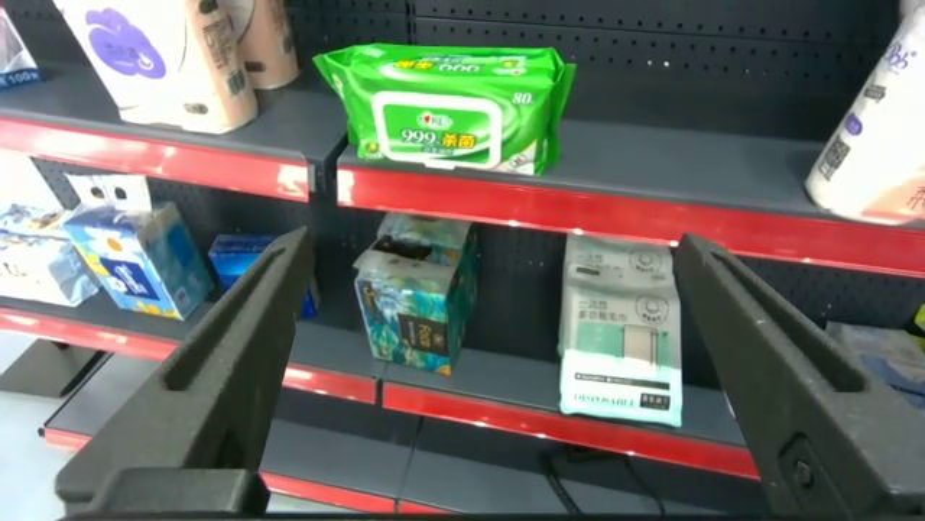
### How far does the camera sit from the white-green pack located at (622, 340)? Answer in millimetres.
Roughly 697 mm.

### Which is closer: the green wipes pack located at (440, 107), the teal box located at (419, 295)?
The green wipes pack.

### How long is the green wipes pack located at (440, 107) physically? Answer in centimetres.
Roughly 19.4 cm.

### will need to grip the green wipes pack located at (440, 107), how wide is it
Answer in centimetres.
Roughly 10.5 cm.

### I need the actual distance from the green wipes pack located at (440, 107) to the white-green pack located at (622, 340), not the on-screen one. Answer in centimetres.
Roughly 45.9 cm.

